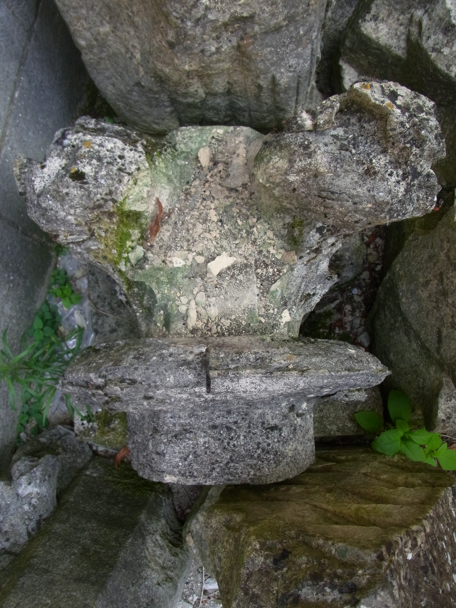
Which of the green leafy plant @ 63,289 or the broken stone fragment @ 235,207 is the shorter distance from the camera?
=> the broken stone fragment
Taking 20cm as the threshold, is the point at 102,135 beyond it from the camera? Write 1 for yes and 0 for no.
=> 1
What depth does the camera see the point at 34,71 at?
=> 72cm
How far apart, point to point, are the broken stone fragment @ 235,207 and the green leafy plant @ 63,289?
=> 33cm
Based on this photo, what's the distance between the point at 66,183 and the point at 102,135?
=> 5cm
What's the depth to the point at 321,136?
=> 52cm
